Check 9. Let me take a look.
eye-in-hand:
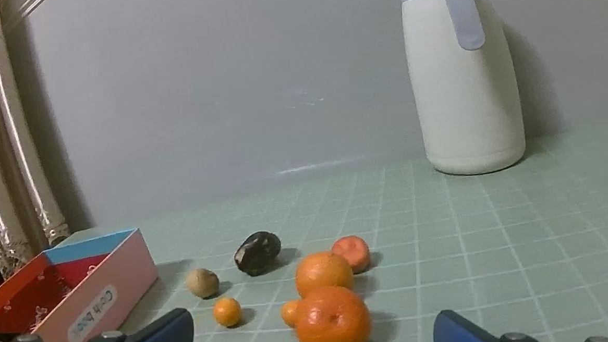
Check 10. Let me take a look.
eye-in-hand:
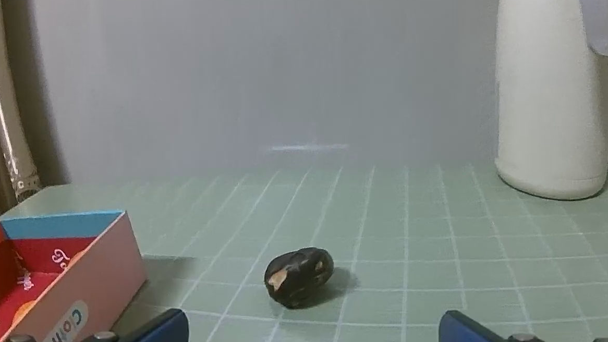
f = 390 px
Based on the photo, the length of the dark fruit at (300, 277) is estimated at 1.7 inches.
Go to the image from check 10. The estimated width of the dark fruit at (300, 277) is 1.2 inches.
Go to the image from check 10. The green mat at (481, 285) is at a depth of 9.2 inches.
